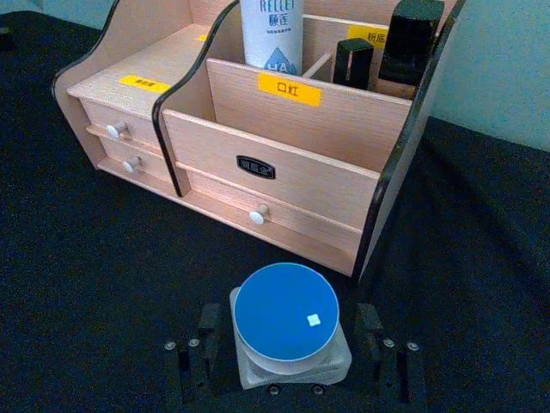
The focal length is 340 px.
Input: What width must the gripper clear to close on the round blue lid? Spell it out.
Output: Five centimetres.
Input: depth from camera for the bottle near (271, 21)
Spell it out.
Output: Twenty-two centimetres.
